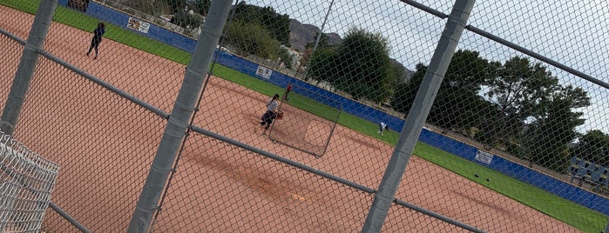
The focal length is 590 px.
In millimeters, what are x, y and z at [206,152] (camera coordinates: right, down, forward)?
(-1933, 716, 11719)

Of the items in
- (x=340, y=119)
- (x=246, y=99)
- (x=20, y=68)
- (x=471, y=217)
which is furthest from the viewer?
(x=340, y=119)

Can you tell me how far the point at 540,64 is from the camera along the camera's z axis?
6148 mm

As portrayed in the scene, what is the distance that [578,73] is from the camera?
447 centimetres

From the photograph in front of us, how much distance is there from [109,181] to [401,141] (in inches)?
204

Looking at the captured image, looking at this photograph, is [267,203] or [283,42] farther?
[267,203]

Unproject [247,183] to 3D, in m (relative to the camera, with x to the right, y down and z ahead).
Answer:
(-1.03, 1.21, 10.77)

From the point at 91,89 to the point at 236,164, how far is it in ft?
15.1

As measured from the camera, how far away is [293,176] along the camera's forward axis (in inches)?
504

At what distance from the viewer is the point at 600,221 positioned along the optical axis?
24109mm

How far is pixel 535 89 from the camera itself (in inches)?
301

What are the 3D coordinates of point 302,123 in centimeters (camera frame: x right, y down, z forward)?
(-6, 24, 2128)

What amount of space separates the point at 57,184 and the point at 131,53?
1779 cm

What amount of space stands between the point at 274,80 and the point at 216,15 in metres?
27.0

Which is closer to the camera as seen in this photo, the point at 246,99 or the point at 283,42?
the point at 283,42

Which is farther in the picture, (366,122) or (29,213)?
(366,122)

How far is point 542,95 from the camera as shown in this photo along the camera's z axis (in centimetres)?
750

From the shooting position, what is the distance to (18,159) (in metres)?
3.33

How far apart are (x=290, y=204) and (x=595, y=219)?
19.2 meters

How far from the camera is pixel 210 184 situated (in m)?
9.60

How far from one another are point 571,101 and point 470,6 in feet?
10.3

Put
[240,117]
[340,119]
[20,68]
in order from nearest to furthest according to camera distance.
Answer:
[20,68] < [240,117] < [340,119]

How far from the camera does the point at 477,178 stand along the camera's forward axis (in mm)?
27062
